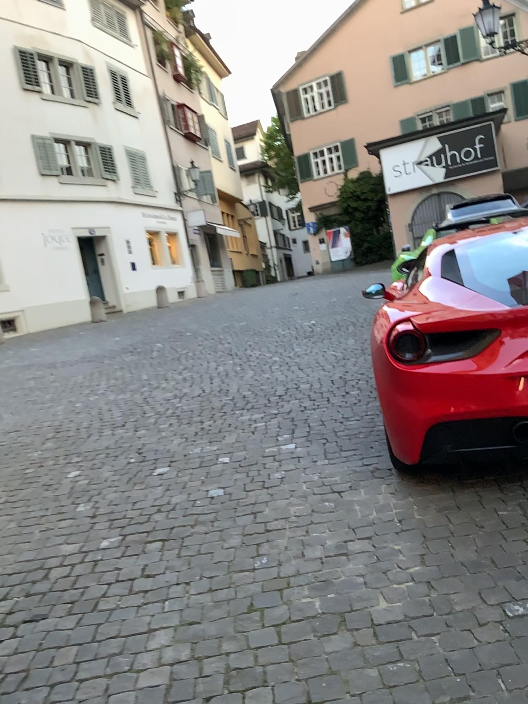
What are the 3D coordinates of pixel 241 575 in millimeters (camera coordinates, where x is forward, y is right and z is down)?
(2706, -93, 942)

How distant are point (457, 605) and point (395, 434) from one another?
98 cm

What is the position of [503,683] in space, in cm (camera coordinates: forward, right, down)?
(184, 69, 95)

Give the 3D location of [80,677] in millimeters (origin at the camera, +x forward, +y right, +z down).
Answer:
(2219, -636, 1124)

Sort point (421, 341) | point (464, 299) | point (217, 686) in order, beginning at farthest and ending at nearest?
point (464, 299) → point (421, 341) → point (217, 686)

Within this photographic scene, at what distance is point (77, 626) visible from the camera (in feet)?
8.33

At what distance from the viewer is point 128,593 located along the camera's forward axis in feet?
8.93

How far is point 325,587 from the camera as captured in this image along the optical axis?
249cm

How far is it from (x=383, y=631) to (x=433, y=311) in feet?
4.99

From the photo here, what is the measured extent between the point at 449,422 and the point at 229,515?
1.24 meters

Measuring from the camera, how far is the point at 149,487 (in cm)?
397

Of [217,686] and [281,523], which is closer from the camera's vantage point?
[217,686]

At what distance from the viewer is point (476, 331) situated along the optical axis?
2.87m

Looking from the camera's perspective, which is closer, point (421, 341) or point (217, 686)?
point (217, 686)

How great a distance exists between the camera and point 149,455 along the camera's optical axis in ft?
15.2

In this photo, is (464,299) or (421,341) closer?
(421,341)

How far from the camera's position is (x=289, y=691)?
77.6 inches

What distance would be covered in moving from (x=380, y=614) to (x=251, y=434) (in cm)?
255

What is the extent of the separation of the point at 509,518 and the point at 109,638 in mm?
1708

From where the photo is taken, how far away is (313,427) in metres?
4.59

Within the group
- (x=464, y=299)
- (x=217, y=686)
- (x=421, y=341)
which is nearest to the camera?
(x=217, y=686)

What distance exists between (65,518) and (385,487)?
183 cm

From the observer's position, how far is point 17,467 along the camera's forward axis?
4880 mm
